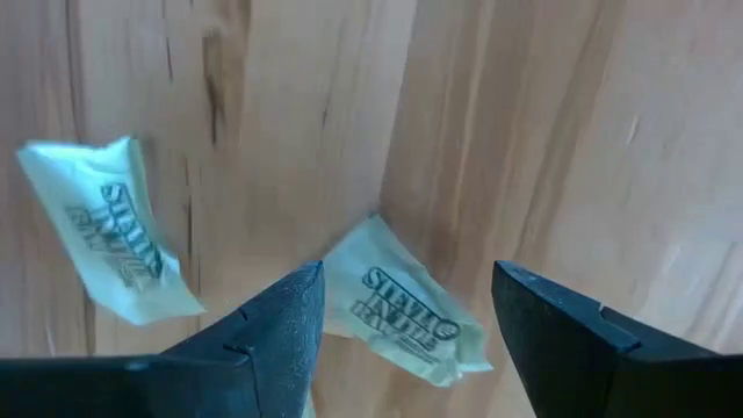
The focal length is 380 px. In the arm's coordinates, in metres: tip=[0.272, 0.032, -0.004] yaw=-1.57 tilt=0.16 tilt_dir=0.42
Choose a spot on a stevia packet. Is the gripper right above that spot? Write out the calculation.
Stevia packet: pixel (399, 312)
Going straight down, the gripper lands at: (414, 264)
Gap right in the picture ≈ -0.005 m
Gap up in the picture ≈ -0.016 m
Picture right, in the arm's axes = (cos(yaw), sin(yaw)) = (cos(-1.57), sin(-1.57)) = (0.001, -1.000)
Picture up, in the arm's axes = (-sin(yaw), cos(yaw)) = (1.000, 0.001)
Move = gap right * picture right + gap up * picture up = -0.005 * (0.001, -1.000) + (-0.016) * (1.000, 0.001) = (-0.016, 0.005) m
New position = tip + move = (0.272, 0.032) + (-0.016, 0.005) = (0.256, 0.037) m
Distance to move = sqrt((-0.016)^2 + 0.005^2) = 0.017 m
Lined up (within 0.02 m)? 0.017 < 0.02, so yes
